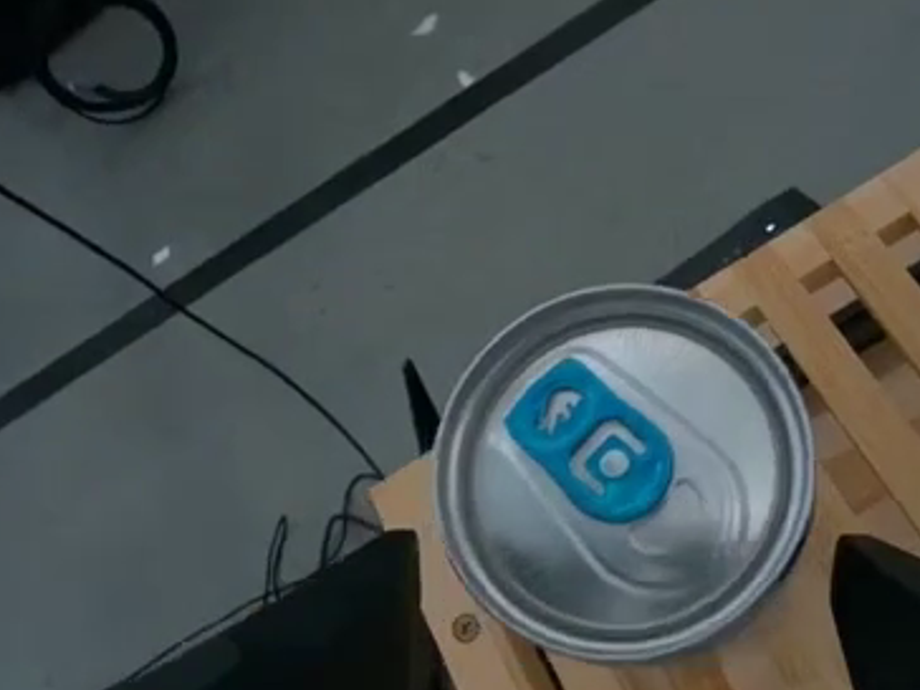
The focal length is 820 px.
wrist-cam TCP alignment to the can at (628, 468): 0.3 cm to the left / 1.5 cm up.
